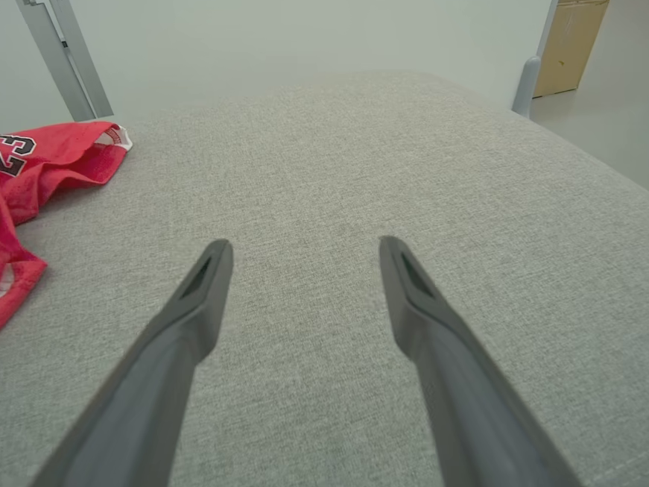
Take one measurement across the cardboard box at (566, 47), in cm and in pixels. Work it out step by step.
Physical size ≈ 32.0 cm
Endpoints: (551, 93), (583, 2)
Size in the image = √((583 − 551)² + (93 − 2)²) = 96 px
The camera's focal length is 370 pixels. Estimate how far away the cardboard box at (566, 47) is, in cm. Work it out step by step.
Distance from the camera = focal length × physical size ÷ size in the image = 370 × 32.0 ÷ 96 = 123.3 cm
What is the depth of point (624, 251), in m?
0.22
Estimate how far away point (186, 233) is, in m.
0.25
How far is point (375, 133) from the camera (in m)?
0.34
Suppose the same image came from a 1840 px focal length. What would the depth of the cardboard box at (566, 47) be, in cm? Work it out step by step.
Distance from the camera = focal length × physical size ÷ size in the image = 1840 × 32.0 ÷ 96 = 613.3 cm
